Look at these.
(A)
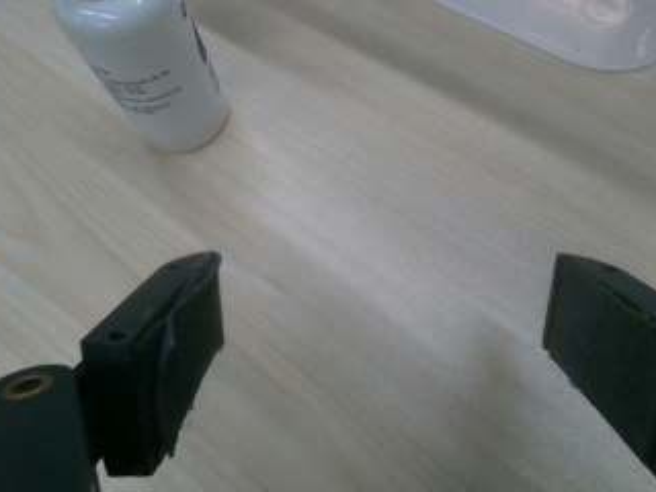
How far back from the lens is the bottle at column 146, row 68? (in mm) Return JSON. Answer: {"answer_mm": 114}
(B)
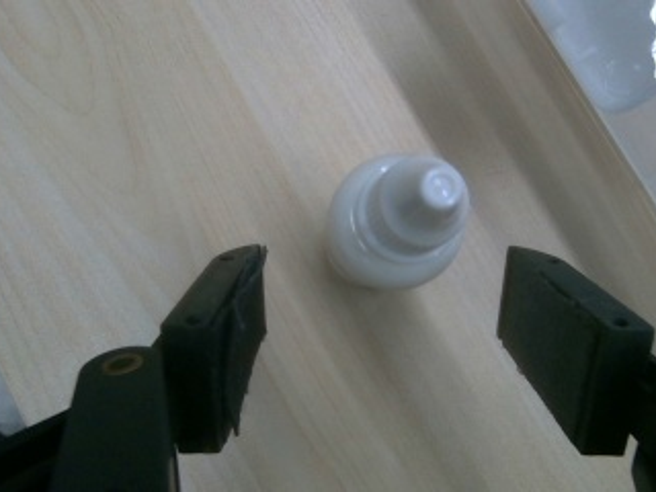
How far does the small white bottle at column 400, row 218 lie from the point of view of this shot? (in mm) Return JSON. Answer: {"answer_mm": 113}
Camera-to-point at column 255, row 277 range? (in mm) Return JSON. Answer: {"answer_mm": 91}
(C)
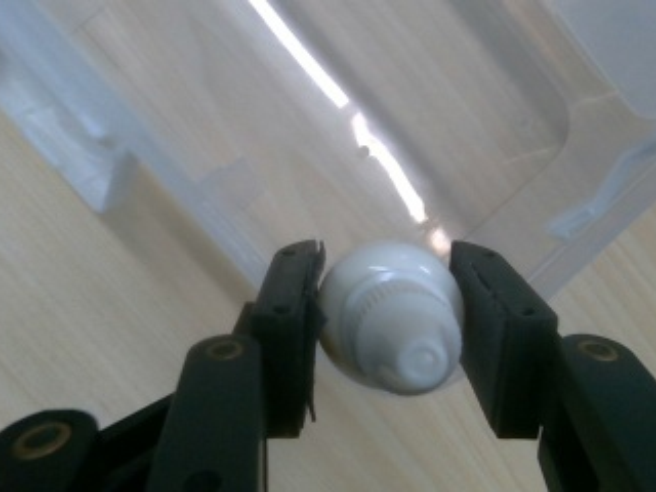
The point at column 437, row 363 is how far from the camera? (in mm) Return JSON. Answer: {"answer_mm": 72}
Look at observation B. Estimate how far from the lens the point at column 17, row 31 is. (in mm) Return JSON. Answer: {"answer_mm": 147}
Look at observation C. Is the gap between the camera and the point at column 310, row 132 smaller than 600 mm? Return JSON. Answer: {"answer": true}
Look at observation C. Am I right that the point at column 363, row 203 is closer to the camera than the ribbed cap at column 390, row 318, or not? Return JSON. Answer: {"answer": false}
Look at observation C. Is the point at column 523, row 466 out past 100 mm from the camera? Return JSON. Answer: {"answer": true}
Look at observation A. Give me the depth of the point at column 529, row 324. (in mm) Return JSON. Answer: {"answer_mm": 119}
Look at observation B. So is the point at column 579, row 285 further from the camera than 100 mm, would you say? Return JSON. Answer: {"answer": false}
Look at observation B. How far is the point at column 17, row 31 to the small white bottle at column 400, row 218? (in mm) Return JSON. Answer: {"answer_mm": 139}
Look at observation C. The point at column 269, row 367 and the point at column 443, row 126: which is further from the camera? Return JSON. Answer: {"answer": "point at column 443, row 126"}
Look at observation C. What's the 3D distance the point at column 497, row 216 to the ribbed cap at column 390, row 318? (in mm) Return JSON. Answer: {"answer_mm": 194}
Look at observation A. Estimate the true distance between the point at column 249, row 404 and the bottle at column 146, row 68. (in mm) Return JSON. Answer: {"answer_mm": 90}
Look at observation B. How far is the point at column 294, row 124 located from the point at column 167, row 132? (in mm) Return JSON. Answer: {"answer_mm": 41}
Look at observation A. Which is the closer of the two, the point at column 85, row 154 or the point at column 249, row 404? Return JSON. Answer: {"answer": "point at column 249, row 404"}
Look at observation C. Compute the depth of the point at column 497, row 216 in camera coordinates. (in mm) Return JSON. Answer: {"answer_mm": 249}
